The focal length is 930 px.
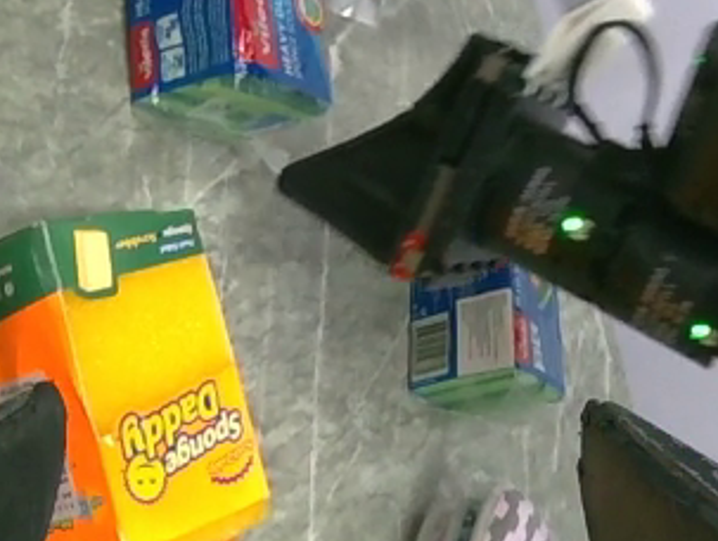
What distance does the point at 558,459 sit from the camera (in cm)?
70.3

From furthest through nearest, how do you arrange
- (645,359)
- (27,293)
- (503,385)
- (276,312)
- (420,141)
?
(645,359) > (503,385) > (276,312) > (420,141) > (27,293)

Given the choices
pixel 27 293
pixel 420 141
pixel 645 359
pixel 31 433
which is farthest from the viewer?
pixel 645 359

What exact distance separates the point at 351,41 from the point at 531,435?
1.009 feet

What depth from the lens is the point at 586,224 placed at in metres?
0.345

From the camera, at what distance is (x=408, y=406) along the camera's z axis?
0.560 metres

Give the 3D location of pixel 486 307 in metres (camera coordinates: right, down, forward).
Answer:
(0.077, 0.022, 0.557)

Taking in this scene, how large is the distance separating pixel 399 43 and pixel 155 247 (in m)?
0.380

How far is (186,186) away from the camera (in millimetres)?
456

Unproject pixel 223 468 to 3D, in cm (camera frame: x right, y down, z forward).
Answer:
(-4.9, 7.2, 33.5)

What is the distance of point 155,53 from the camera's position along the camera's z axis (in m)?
0.433

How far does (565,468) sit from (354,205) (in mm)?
387

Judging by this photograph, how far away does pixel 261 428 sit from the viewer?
0.455 m

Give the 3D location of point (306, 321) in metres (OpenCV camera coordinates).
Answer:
(-0.028, 0.028, 0.503)

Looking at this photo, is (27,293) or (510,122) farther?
(510,122)

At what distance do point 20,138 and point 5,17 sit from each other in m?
0.054

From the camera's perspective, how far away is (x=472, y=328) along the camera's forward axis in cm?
55.8

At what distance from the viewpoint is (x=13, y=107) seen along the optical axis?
0.386 m

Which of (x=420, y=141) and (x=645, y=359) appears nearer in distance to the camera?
(x=420, y=141)

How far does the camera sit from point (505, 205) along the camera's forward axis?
359 mm

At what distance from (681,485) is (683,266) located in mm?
238

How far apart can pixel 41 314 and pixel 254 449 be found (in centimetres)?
9.7

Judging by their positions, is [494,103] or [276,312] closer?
[494,103]
